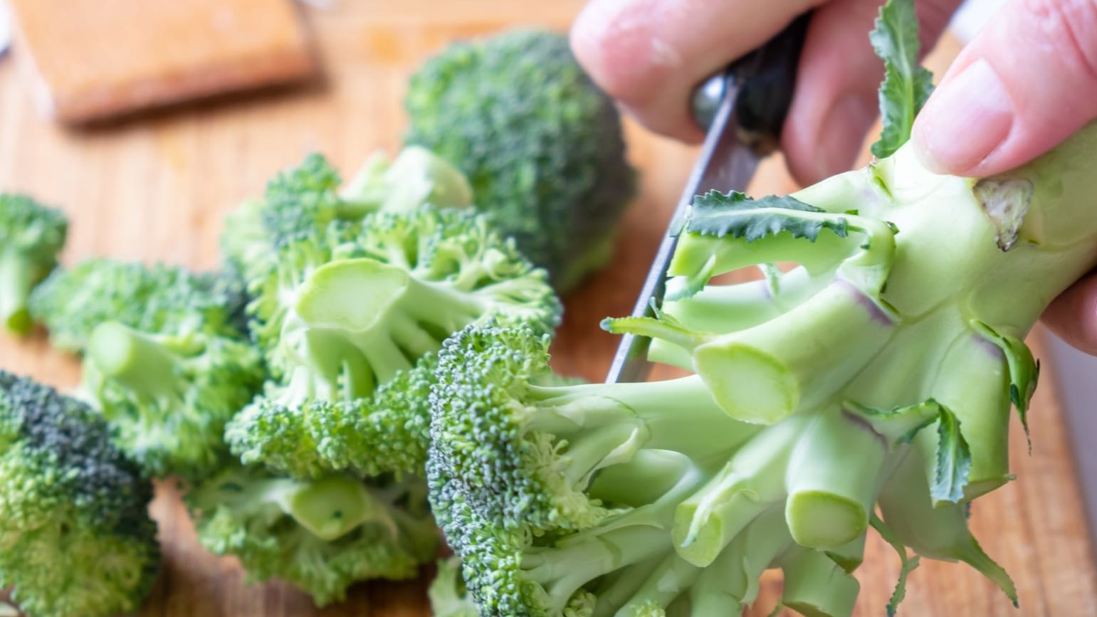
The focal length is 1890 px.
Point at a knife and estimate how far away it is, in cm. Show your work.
Position in the image: (722, 156)
Edge pixels: (610, 381), (801, 15)
Size in the image = √((801 − 610)² + (381 − 15)²) = 413 px
Physical size ≈ 8.7 cm
Depth = focal length × physical size ÷ size in the image = 1890 × 8.7 ÷ 413 = 39.8 cm
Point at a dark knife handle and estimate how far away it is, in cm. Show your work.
Position in the image: (757, 87)
Edge pixels: (705, 128), (811, 13)
Size in the image = √((811 − 705)² + (128 − 13)²) = 156 px
Physical size ≈ 3.3 cm
Depth = focal length × physical size ÷ size in the image = 1890 × 3.3 ÷ 156 = 40.0 cm
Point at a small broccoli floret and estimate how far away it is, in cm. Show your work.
Position in the image: (375, 337)
Edge pixels: (243, 460), (490, 228)
Size in the image = √((490 − 243)² + (460 − 228)²) = 339 px
Physical size ≈ 6.2 cm
Depth = focal length × physical size ÷ size in the image = 1890 × 6.2 ÷ 339 = 34.6 cm
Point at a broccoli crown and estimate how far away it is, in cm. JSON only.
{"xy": [762, 428], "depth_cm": 32.3}
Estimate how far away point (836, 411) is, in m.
0.319
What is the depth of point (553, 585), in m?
0.318
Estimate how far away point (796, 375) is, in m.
0.310
